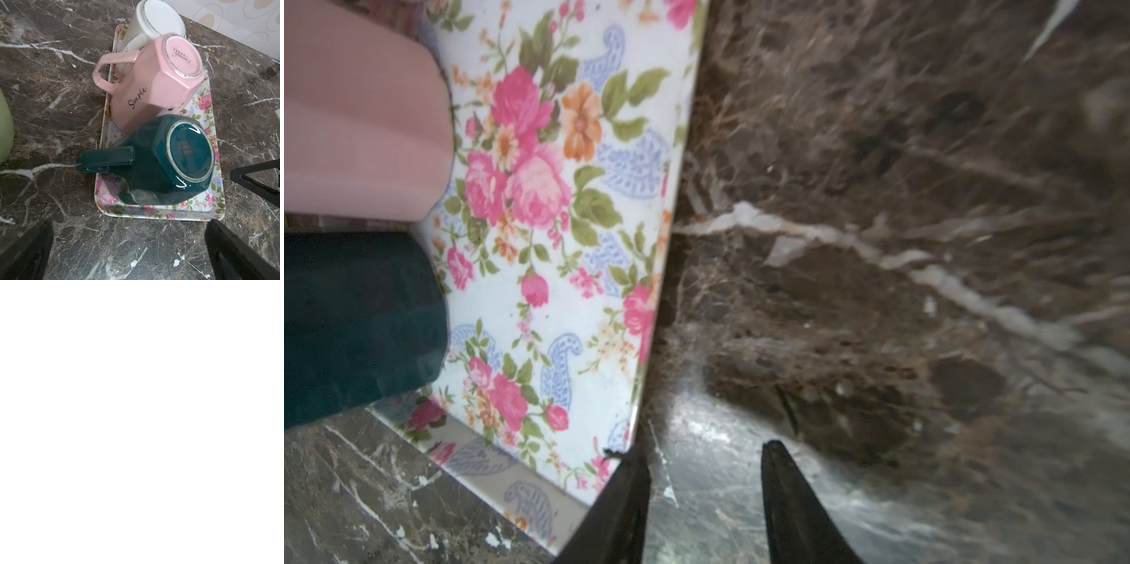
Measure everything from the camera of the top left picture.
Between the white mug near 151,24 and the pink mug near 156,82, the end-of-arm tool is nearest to the pink mug.
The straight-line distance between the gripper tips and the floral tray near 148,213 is 12.3 cm.
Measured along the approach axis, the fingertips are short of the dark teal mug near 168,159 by 2.9 cm.
